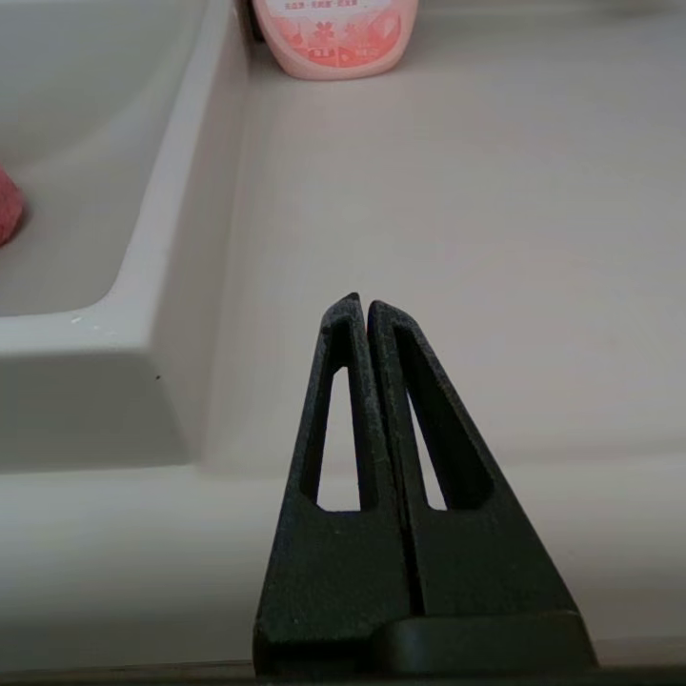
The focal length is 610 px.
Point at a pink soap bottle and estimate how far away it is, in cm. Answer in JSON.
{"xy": [337, 39], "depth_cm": 38.8}
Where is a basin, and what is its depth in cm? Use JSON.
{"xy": [20, 365], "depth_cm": 16.9}
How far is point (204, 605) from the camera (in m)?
0.185
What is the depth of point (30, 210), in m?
0.396
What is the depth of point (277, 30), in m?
0.387
